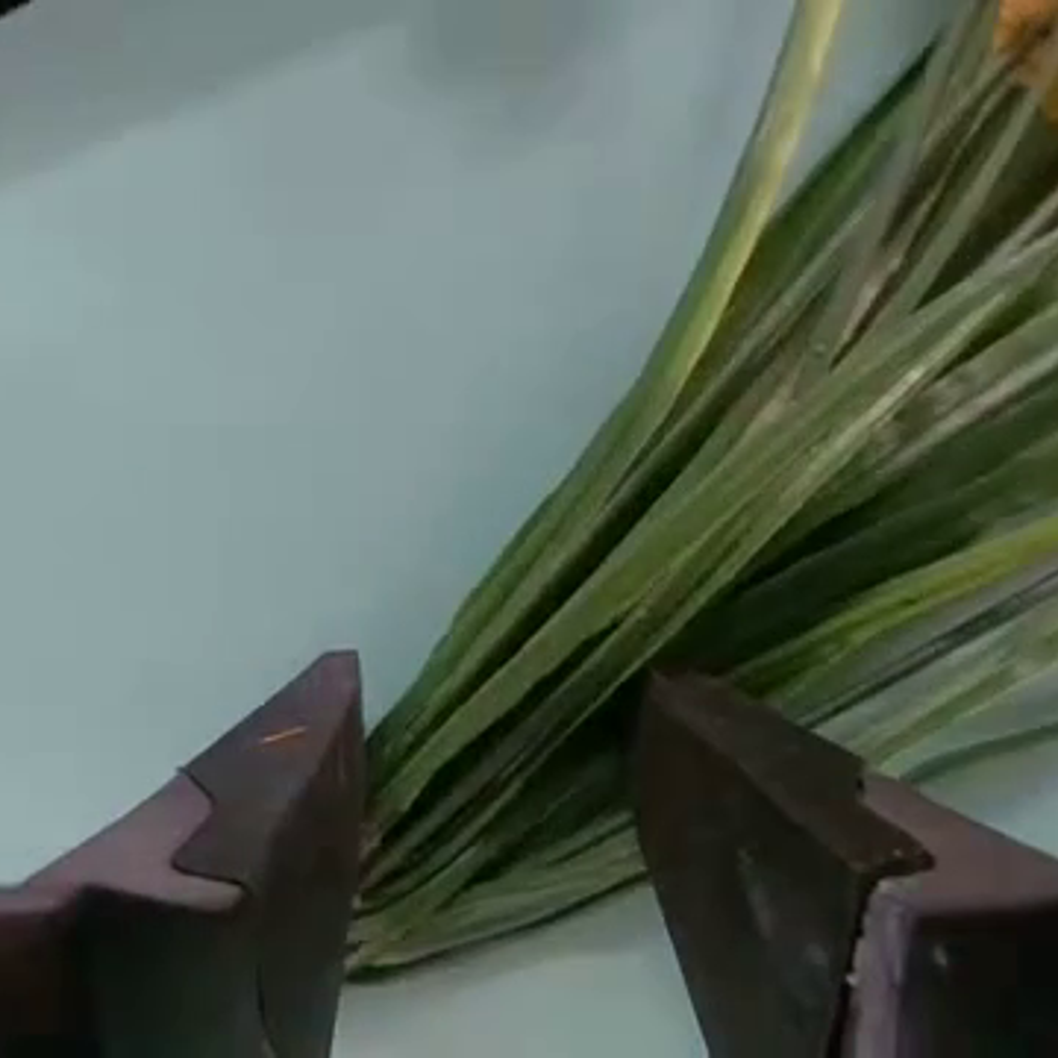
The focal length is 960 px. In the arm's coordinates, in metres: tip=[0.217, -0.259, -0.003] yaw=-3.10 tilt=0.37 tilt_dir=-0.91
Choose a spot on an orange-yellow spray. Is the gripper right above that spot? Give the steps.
Orange-yellow spray: at (847, 442)
Where the gripper would land: (515, 691)
Gap right in the image ≈ 0.035 m
Gap up in the image ≈ 0.029 m
Image right, in the arm's axes = (cos(yaw), sin(yaw)) = (cos(-3.10), sin(-3.10)) = (-0.999, -0.042)
Image up, in the arm's axes = (-sin(yaw), cos(yaw)) = (0.042, -0.999)
Move = gap right × image right + gap up × image up = 0.035 × (-0.999, -0.042) + 0.029 × (0.042, -0.999) = (-0.034, -0.030) m
Target = tip + move = (0.217, -0.259) + (-0.034, -0.030) = (0.183, -0.289) m
Length of the move = √((-0.034)² + (-0.030)²) = 0.045 m
Lined up (within 0.02 m)? 0.045 ≥ 0.02, so no
